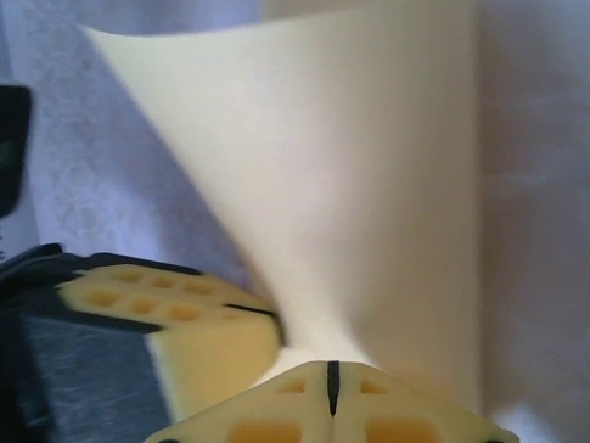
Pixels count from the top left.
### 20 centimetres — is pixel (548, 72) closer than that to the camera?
yes

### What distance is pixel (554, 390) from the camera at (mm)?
about 81 millimetres

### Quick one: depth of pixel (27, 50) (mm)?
about 455 millimetres

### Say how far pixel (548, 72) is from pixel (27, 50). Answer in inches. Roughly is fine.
about 20 inches

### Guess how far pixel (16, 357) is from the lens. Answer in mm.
about 137 millimetres

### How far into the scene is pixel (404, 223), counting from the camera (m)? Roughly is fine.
about 0.10 metres

